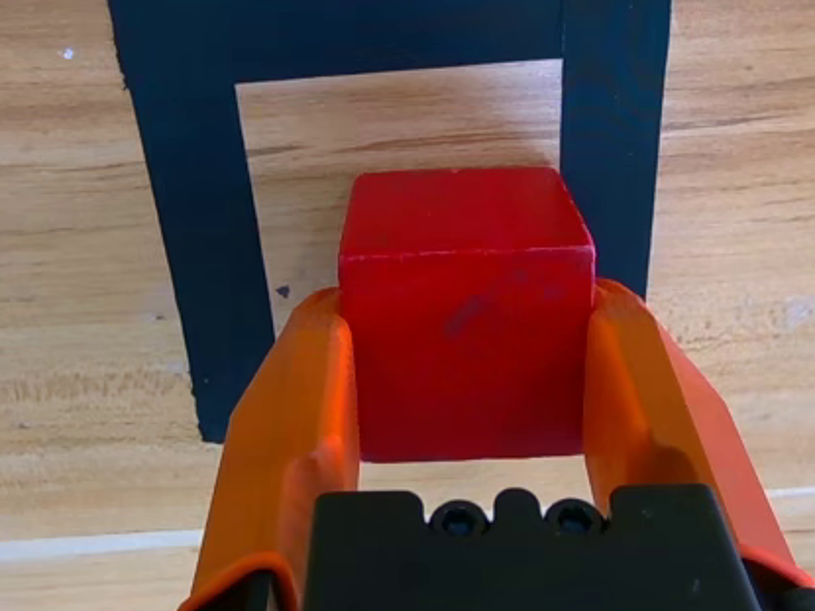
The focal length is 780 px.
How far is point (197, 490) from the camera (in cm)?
18.8
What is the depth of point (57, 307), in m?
0.17
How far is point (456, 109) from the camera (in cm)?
15.0
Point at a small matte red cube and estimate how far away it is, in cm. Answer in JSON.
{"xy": [464, 262], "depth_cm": 12.0}
